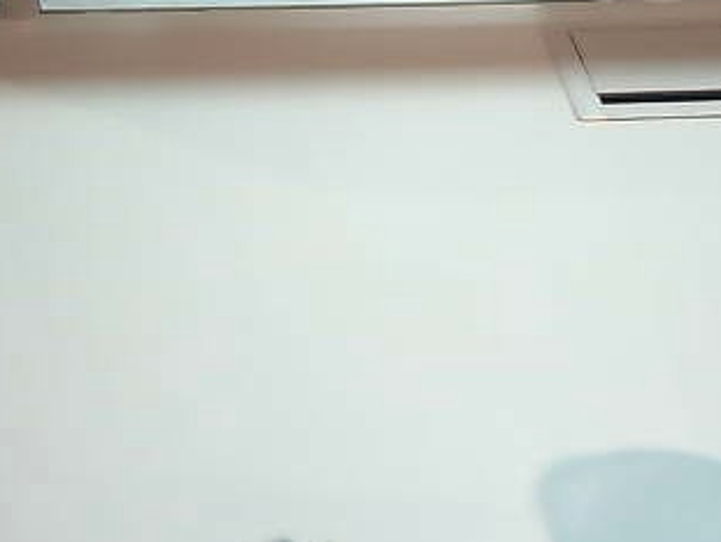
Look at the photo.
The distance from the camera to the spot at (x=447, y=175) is 44.7 cm.
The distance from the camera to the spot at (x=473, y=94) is 50.9 cm.
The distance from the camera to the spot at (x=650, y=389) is 33.5 cm.
